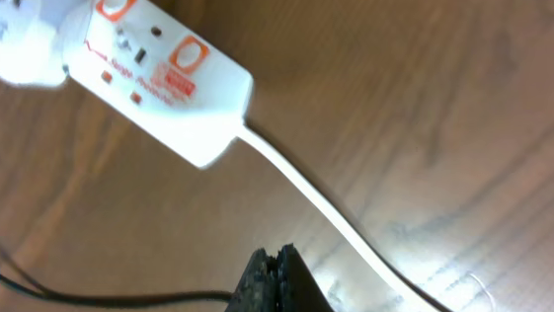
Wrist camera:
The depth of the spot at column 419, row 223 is 21.4 centimeters.
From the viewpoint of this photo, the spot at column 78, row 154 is 22.3 centimeters away.
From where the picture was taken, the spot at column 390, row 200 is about 21.4 centimeters away.
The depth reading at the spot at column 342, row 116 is 21.1 centimeters.
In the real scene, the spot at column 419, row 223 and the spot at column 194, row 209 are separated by 15.3 centimeters, point to point.
